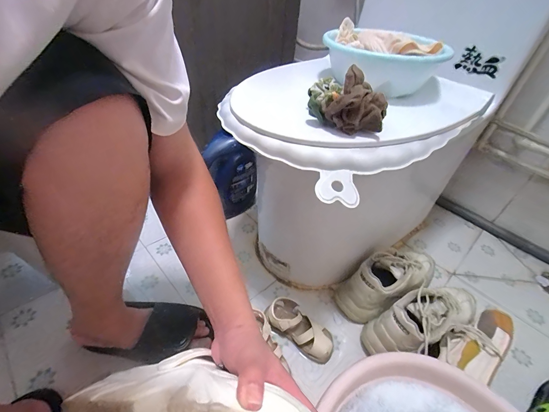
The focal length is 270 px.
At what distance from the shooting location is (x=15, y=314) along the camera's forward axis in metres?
0.56

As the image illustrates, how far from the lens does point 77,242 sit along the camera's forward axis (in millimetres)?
283

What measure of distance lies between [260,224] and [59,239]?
424mm

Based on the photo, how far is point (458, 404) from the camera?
42.1 cm

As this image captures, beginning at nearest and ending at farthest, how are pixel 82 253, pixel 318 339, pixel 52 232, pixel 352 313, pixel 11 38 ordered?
pixel 11 38 < pixel 52 232 < pixel 82 253 < pixel 318 339 < pixel 352 313

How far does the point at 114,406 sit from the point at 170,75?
315 mm

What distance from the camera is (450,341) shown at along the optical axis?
52.7cm

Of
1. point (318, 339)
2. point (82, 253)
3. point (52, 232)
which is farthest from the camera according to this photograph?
point (318, 339)

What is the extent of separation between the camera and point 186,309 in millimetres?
560

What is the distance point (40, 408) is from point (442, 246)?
3.313 ft

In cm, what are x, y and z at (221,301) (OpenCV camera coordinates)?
(-6.4, 11.4, 32.6)

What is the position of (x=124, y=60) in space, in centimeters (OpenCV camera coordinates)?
(-12.8, -12.3, 23.1)

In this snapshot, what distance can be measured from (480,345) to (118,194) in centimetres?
64.9

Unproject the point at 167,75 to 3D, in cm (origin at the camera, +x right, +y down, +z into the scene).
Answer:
(-10.6, -12.9, 27.0)

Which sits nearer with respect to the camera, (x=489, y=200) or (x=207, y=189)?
(x=207, y=189)

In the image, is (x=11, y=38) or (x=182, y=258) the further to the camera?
(x=182, y=258)

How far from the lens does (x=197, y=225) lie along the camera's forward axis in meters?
0.35

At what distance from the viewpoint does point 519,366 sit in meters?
0.59

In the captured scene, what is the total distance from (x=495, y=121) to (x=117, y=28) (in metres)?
0.84

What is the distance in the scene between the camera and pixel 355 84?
35.4cm

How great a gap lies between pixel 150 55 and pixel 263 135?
0.561 ft

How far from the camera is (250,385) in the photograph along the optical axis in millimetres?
222

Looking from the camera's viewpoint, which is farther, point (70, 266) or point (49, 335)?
point (49, 335)
